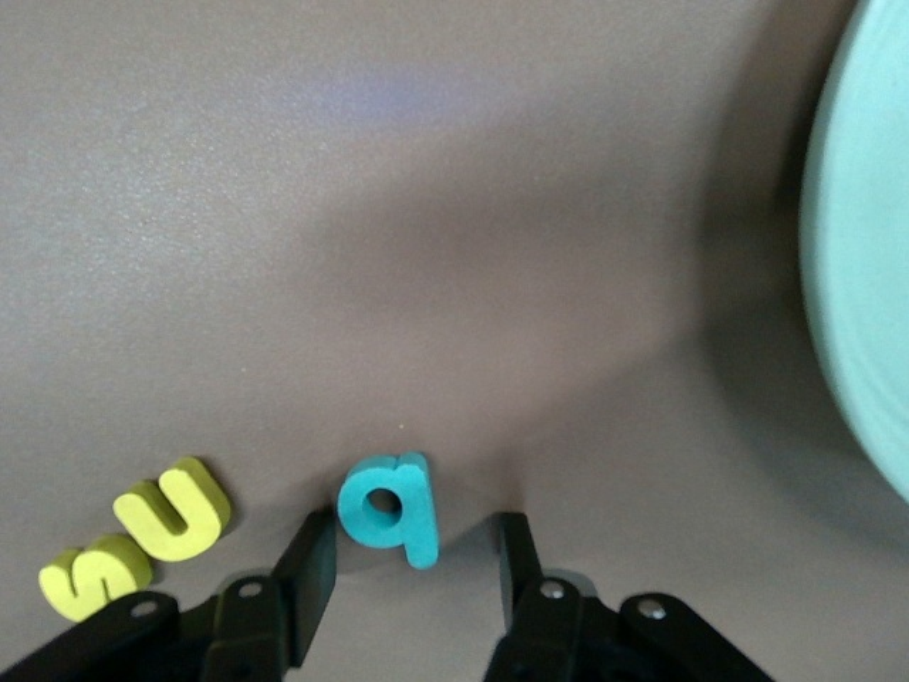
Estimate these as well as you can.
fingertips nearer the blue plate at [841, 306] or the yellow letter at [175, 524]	yellow letter
